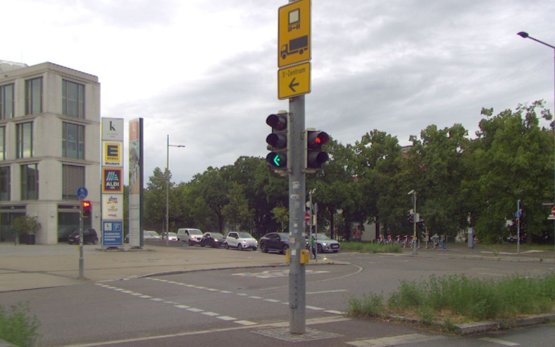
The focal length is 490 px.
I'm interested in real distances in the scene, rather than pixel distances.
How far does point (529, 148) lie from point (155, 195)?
3541cm

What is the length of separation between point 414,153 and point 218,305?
60.1m

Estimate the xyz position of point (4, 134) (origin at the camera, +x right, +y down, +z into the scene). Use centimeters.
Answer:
(-2702, -385, 4675)

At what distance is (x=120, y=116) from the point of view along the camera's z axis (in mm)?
36905

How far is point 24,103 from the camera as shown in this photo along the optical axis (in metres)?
46.3

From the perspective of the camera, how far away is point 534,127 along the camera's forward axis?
4859 cm

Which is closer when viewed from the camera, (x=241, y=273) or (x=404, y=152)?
(x=241, y=273)

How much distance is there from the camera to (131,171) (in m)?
37.0

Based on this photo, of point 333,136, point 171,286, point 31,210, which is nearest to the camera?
point 171,286

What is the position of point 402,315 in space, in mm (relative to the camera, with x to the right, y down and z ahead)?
(2099, 2311, 8445)

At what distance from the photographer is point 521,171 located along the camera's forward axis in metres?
48.2

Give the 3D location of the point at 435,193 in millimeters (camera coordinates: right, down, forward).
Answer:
(19269, 2569, 63554)

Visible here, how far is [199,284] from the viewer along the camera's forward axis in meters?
14.4

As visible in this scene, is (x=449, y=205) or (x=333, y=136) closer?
(x=449, y=205)

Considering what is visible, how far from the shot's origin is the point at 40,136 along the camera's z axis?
44.5 meters

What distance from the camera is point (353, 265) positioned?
885 inches

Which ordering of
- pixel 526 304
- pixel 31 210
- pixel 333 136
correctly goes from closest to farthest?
pixel 526 304
pixel 31 210
pixel 333 136

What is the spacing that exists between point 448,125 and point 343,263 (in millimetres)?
36105

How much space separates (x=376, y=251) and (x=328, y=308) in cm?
2503

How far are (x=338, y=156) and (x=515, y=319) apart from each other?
5160 centimetres

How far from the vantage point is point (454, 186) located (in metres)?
54.7

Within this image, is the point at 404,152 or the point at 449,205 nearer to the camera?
the point at 449,205

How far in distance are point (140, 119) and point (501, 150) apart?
3365 cm
